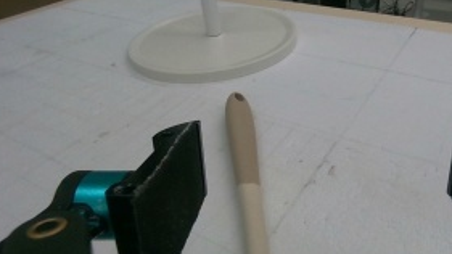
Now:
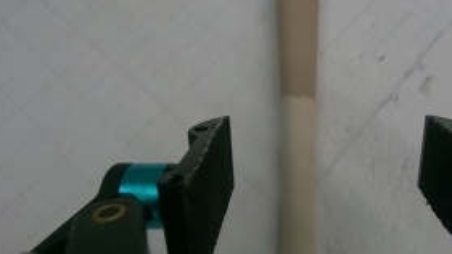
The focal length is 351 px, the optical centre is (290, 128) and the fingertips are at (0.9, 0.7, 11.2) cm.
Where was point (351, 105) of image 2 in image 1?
[285, 189]
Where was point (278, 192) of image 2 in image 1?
[242, 249]
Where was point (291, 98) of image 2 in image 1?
[244, 185]
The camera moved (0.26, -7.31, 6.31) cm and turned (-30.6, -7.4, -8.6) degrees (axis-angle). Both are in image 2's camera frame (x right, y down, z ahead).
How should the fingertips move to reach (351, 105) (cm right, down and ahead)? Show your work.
In image 1: (285, 189)
Lens distortion: small
Corrected for the turn = (285, 189) rotated by (30.6, 7.4, 8.6) degrees = (338, -3)
Shift in y = -3 − 105 = -108 px
Pixels from centre = -3 − 128 = -131 px
Depth = (focal length × move down − pixels from centre × move ahead) / shift = (351 × (-7.31) − (-131) × 6.31) / (-108) = (-2565.81 − (-826.61)) / (-108) = -1739.2 / (-108) = 16.1 cm
Right of the camera = (x − centre x) × depth / focal length = (351 − 290) × 16.1 / 351 = 2.8 cm
Down from the camera = (y − centre y) × depth / focal length = (105 − 128) × 16.1 / 351 = -1.1 cm
Offset = (right, down, depth) − fingertips = (2.8, -1.1, 16.1) − (0.9, 0.7, 11.2) = (1.9, -1.8, 4.9) cm
Between the fingers? no
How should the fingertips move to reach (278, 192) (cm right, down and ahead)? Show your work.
In image 1: (242, 249)
Lens distortion: small
Corrected for the turn = (242, 249) rotated by (30.6, 7.4, 8.6) degrees = (287, 51)
Shift in y = 51 − 192 = -141 px
Pixels from centre = 51 − 128 = -77 px
Depth = (focal length × move down − pixels from centre × move ahead) / shift = (351 × (-7.31) − (-77) × 6.31) / (-141) = (-2565.81 − (-485.87)) / (-141) = -2079.94 / (-141) = 14.8 cm
Right of the camera = (x − centre x) × depth / focal length = (278 − 290) × 14.8 / 351 = -0.5 cm
Down from the camera = (y − centre y) × depth / focal length = (192 − 128) × 14.8 / 351 = 2.7 cm
Offset = (right, down, depth) − fingertips = (-0.5, 2.7, 14.8) − (0.9, 0.7, 11.2) = (-1.4, 2.0, 3.6) cm
Between the fingers? no
